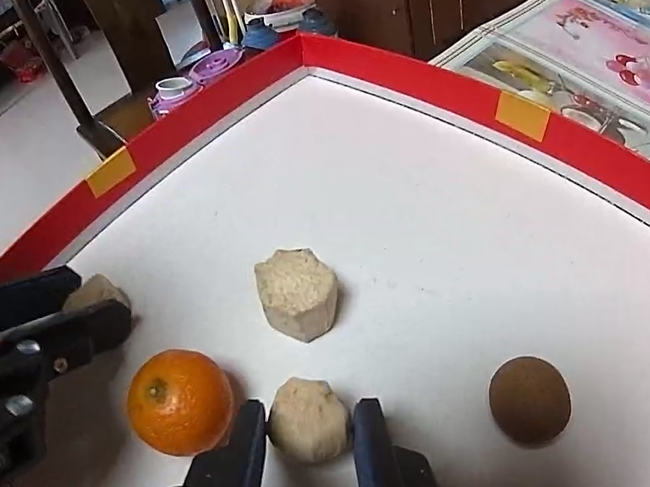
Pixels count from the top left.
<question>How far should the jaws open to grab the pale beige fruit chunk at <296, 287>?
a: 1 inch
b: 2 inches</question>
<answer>a</answer>
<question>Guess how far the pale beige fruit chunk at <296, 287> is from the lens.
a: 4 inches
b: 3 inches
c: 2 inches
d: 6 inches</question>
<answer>d</answer>
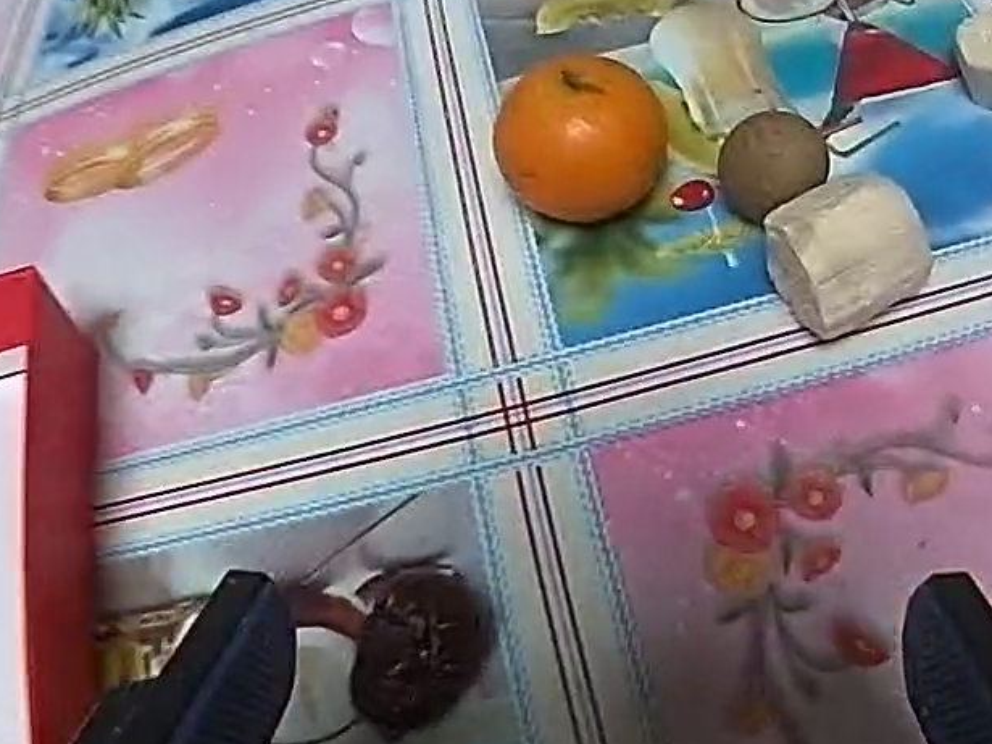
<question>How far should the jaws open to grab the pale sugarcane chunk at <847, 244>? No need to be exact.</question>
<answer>1 inch</answer>
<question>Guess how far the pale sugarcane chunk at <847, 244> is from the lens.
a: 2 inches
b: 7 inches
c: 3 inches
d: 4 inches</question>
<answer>b</answer>
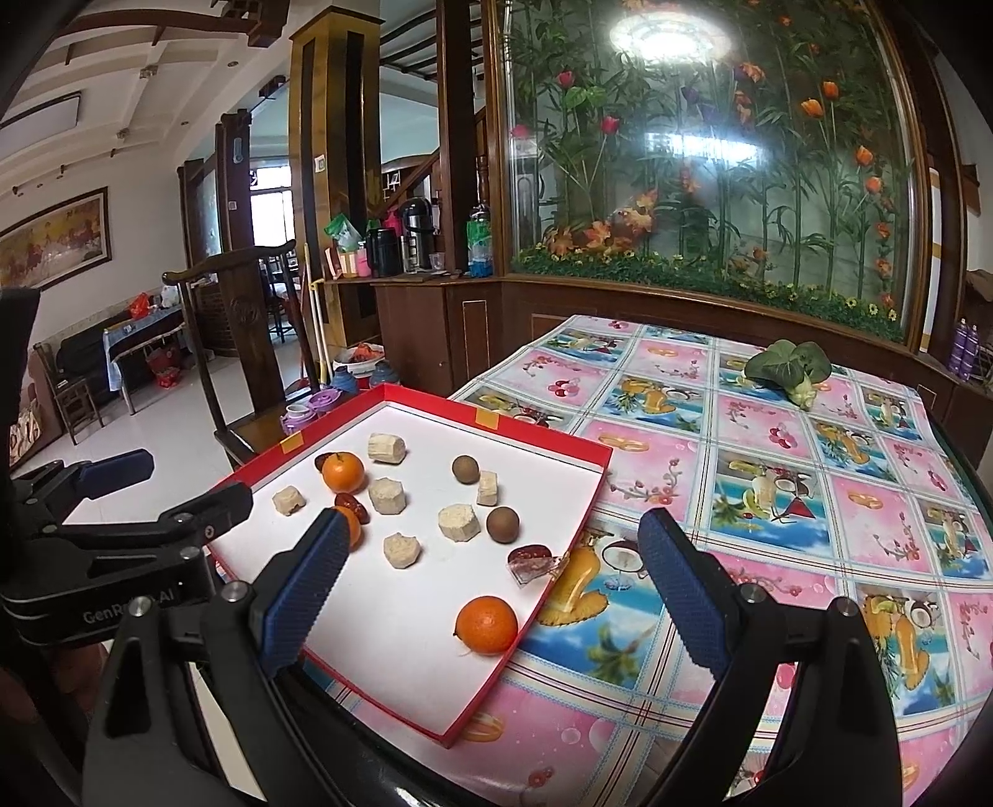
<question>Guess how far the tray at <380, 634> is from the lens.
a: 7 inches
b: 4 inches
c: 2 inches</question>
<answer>a</answer>
